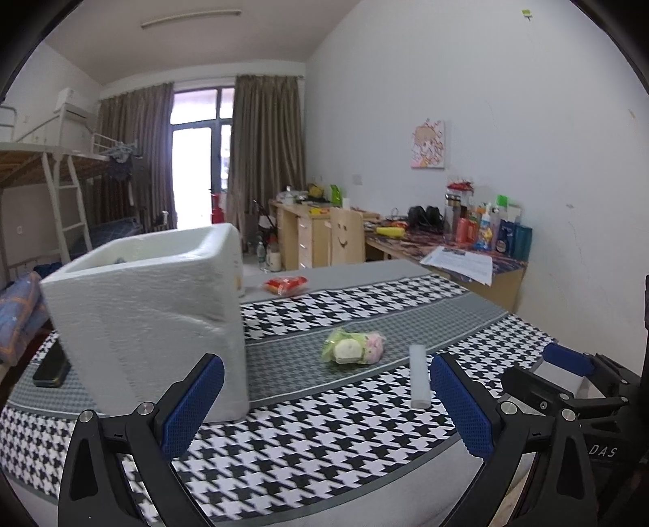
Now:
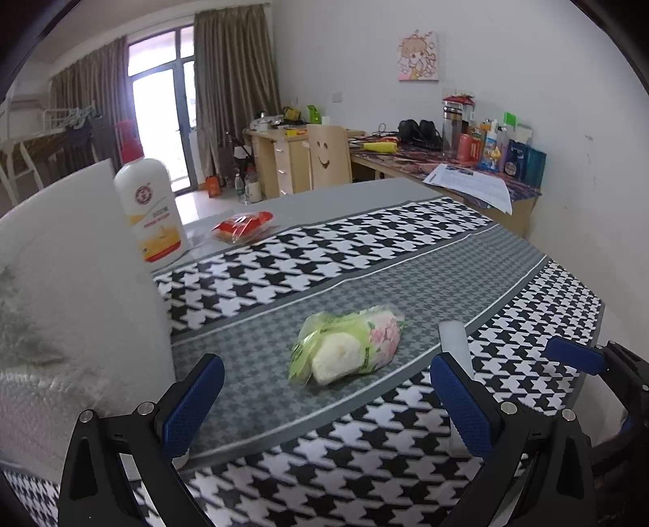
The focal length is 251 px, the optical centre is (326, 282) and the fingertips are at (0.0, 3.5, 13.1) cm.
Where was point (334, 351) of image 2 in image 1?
[346, 345]
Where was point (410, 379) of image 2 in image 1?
[388, 371]
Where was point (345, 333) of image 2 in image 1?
[352, 339]
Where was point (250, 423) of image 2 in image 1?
[294, 385]
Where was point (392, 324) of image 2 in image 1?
[378, 340]
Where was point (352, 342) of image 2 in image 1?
[356, 343]
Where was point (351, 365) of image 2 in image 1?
[354, 354]
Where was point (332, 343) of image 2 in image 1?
[345, 341]
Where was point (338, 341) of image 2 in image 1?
[348, 341]
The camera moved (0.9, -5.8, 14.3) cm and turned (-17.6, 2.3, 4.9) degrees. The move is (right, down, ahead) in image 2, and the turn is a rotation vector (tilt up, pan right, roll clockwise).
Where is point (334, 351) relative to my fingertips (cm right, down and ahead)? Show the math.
Match in image 1: (346, 345)
Lens distortion: small
With the camera's turn undone = (346, 345) rotated by (17.6, -2.3, -4.9) degrees = (337, 265)
Disparity in y = 265 - 351 = -86 px
Pixels from centre = 265 - 282 = -17 px
Depth = (focal length × move down - pixels from centre × move ahead) / disparity = (251 × (-5.8) - (-17) × 14.3) / (-86) = (-1455.8 - (-243.1)) / (-86) = -1212.7 / (-86) = 14.1 cm
Right of the camera = (x - centre x) × depth / focal length = (334 - 326) × 14.1 / 251 = 0.4 cm
Down from the camera = (y - centre y) × depth / focal length = (351 - 282) × 14.1 / 251 = 3.9 cm
From the fingertips = (right, down, depth) - fingertips = (0.4, 3.9, 14.1) - (0.0, 3.5, 13.1) = (0.4, 0.4, 1.0) cm
Between the fingers? maybe
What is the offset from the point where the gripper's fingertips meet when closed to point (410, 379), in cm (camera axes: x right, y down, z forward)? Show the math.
Match in image 1: (388, 371)
Lens distortion: small
With the camera's turn undone = (388, 371) rotated by (17.6, -2.3, -4.9) degrees = (378, 285)
Disparity in y = 285 - 379 = -94 px
Pixels from centre = 285 - 282 = 3 px
Depth = (focal length × move down - pixels from centre × move ahead) / disparity = (251 × (-5.8) - 3 × 14.3) / (-94) = (-1455.8 - 42.9) / (-94) = -1498.7 / (-94) = 15.9 cm
Right of the camera ≈ 5.9 cm
Down from the camera ≈ 6.8 cm
From the fingertips = (right, down, depth) - fingertips = (5.9, 6.8, 15.9) - (0.0, 3.5, 13.1) = (5.9, 3.3, 2.8) cm
Between the fingers? no
